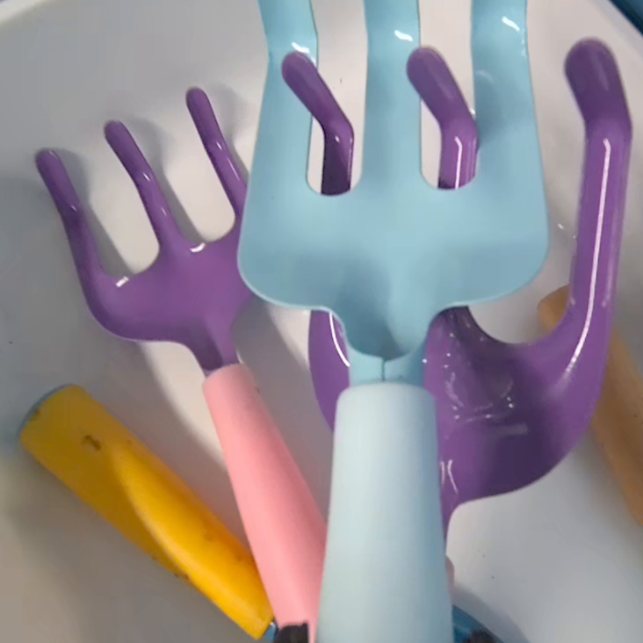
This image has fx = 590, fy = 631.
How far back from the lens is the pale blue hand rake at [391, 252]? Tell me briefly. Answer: It's about 129mm away.
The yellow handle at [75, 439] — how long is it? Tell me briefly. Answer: Best guess, 93mm.
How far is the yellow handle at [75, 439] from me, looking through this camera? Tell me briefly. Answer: Close to 184mm.
